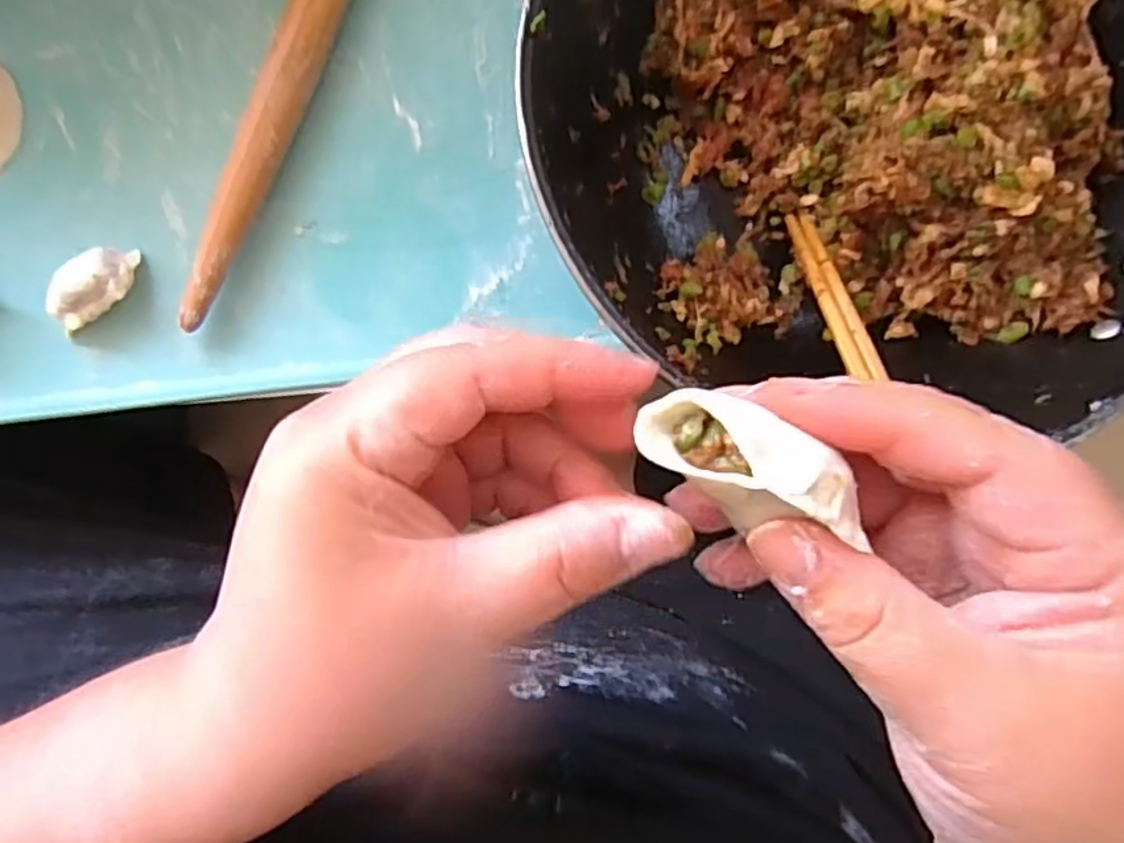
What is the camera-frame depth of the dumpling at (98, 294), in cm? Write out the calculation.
Opposite edges: (54, 320), (138, 250)
Real size parallel to the image plane ≈ 5.2 cm
Apparent size = sqrt((138 - 54)^2 + (320 - 250)^2) = 109 px
Focal length ≈ 750 px
Distance = focal length * real size / apparent size = 750 * 5.2 / 109 = 35.8 cm
